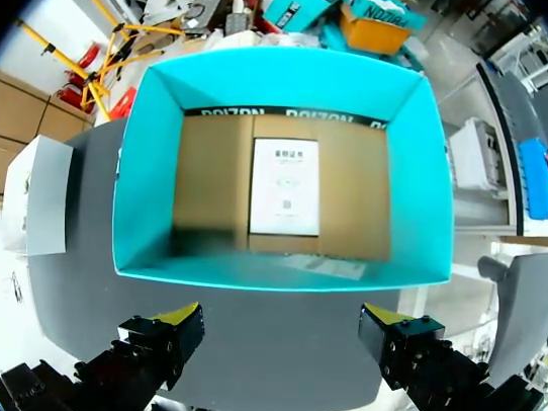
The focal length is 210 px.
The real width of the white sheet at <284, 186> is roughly 112 millimeters.
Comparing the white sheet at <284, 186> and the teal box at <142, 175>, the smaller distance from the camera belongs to the teal box.
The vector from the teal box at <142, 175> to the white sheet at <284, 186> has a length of 223 millimeters.
